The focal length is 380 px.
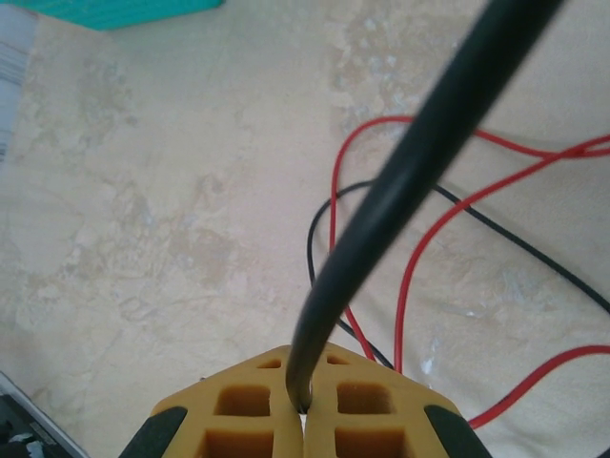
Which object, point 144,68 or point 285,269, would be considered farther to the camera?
point 144,68

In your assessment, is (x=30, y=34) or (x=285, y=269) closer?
(x=285, y=269)

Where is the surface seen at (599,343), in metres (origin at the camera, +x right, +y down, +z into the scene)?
(0.125, 0.049, 0.157)

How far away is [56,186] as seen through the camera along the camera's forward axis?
0.418 metres

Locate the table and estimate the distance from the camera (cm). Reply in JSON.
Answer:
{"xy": [143, 191], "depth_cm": 33.3}

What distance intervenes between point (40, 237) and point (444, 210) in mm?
436

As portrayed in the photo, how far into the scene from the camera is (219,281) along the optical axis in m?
0.272

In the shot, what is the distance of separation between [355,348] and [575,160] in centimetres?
14.3

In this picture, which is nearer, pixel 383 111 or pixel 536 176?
pixel 536 176

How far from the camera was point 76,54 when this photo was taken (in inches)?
17.10

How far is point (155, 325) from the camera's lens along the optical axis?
30.2 cm

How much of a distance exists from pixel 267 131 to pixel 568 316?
0.206 metres

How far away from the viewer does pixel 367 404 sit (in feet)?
0.240

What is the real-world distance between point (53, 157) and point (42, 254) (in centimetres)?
11.1

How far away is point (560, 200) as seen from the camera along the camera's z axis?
0.170 metres

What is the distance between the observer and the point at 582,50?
17.3 centimetres

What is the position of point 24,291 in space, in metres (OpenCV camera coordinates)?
(-0.319, 0.074, 0.426)

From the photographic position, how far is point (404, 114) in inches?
8.47
